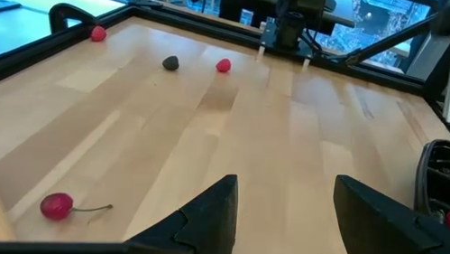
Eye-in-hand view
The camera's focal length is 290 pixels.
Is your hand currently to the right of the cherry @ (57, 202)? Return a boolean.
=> True
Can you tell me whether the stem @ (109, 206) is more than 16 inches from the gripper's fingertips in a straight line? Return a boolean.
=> False
